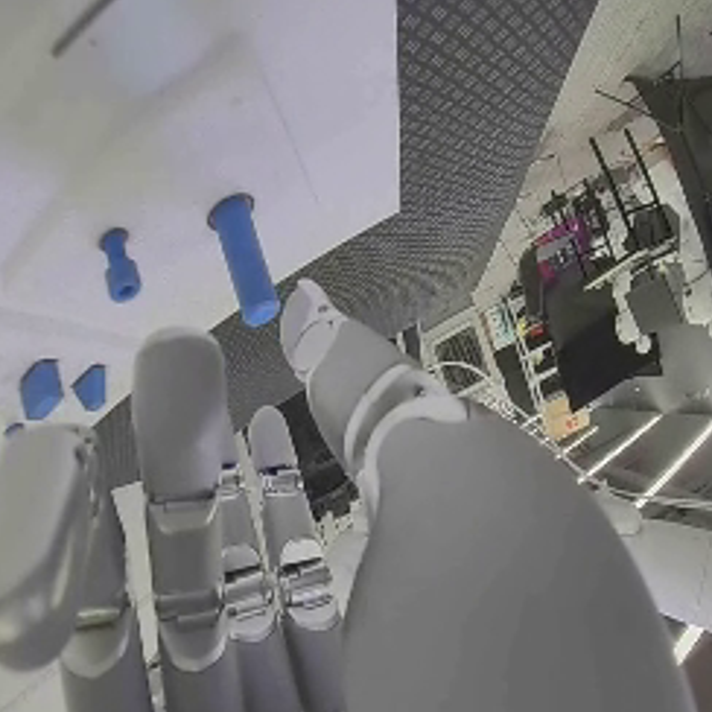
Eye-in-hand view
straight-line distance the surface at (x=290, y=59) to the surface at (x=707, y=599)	52.1 cm.
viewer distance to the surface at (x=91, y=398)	20.8 cm.
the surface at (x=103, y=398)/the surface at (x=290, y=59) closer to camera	The surface at (x=290, y=59).
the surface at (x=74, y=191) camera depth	11.3 cm.
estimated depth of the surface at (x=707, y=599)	29.0 cm.
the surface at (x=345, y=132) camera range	17.3 cm.
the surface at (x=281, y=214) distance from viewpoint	20.3 cm.
